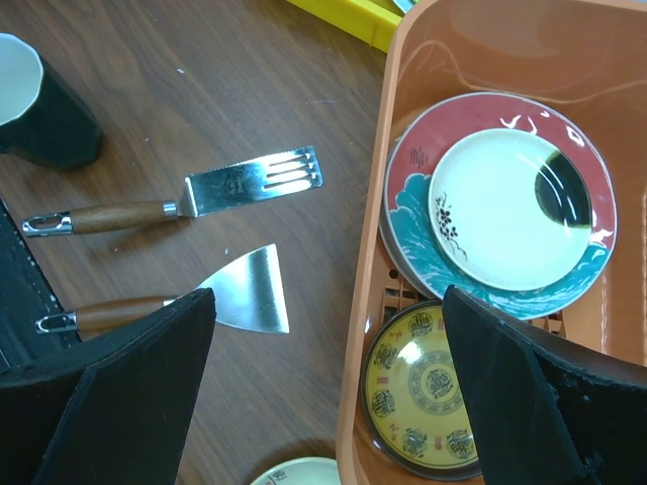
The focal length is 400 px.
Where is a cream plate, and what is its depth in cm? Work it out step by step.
Pixel: (511, 201)
Edges: (429, 209), (590, 209)
Size in the image = 590 - 429 = 161 px
Real size ~ 15.0 cm
Distance from the camera = focal length * real size / size in the image = 400 * 15.0 / 161 = 37.3 cm
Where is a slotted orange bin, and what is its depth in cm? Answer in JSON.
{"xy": [573, 56], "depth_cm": 32.3}
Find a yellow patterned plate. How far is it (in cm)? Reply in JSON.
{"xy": [411, 398], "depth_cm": 34.7}
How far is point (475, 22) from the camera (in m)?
0.301
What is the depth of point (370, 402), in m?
0.336
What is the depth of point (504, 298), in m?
0.346
